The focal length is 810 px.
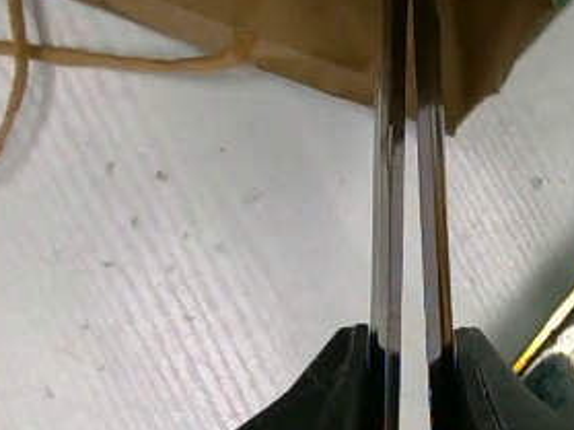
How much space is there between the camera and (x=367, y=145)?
251mm

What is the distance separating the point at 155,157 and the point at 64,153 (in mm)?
27

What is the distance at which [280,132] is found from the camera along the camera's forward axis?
0.830 feet

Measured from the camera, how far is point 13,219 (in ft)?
0.857

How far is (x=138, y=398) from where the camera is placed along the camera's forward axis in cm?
26.1

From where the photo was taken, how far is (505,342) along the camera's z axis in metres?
0.250

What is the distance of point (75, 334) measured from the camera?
0.262 meters

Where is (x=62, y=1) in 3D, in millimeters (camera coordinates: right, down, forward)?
(-66, -64, 256)

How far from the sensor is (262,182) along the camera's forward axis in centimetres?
25.4

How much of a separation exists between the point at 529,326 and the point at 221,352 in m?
0.097

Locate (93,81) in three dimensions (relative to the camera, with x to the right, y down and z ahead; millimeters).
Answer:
(-57, -40, 257)

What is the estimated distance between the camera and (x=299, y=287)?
0.255 meters

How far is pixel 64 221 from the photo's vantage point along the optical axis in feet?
0.853

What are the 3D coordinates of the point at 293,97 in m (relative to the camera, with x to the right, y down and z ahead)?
(0.002, -0.036, 0.252)

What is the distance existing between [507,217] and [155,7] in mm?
125

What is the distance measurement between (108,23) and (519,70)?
0.415ft

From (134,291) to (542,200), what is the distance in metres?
0.130

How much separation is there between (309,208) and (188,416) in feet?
0.247
